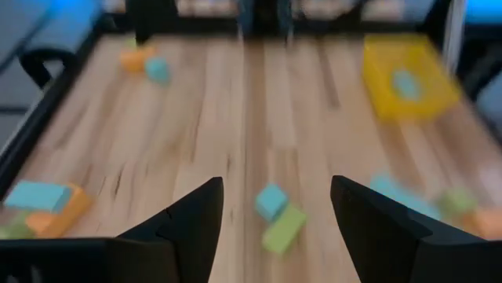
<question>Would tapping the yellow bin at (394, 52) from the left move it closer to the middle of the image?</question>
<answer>No</answer>
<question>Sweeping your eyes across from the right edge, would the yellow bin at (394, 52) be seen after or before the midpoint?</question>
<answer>Before</answer>
